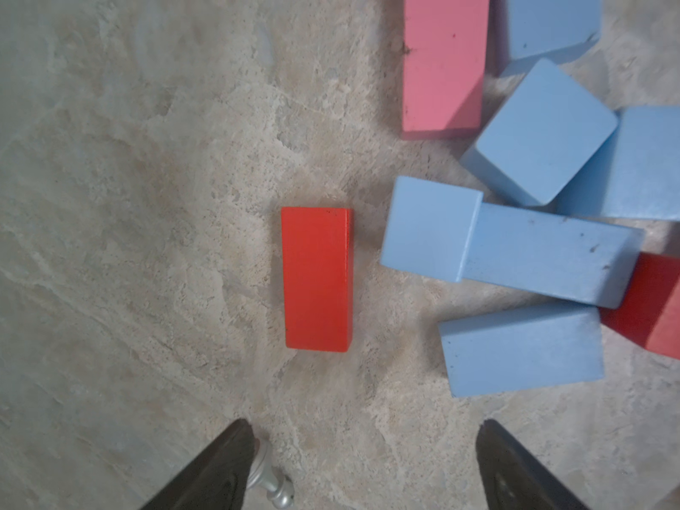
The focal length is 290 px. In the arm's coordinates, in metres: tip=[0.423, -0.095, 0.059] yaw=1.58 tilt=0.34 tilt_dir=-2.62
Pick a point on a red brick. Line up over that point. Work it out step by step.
Red brick: pixel (316, 277)
Spot straight below the gripper: (382, 359)
Offset right in the picture ≈ -0.027 m
Offset up in the picture ≈ 0.040 m
Picture right, in the arm's axes = (cos(yaw), sin(yaw)) = (cos(1.58), sin(1.58)) = (-0.009, 1.000)
Picture up, in the arm's axes = (-sin(yaw), cos(yaw)) = (-1.000, -0.009)
Move = offset right · picture right + offset up · picture up = -0.027 · (-0.009, 1.000) + 0.040 · (-1.000, -0.009) = (-0.040, -0.027) m
Goal = tip + move = (0.423, -0.095) + (-0.040, -0.027) = (0.383, -0.122) m
Distance to move = √((-0.040)² + (-0.027)²) = 0.048 m
Lined up to begin with (within 0.02 m)? 0.048 ≥ 0.02, so no
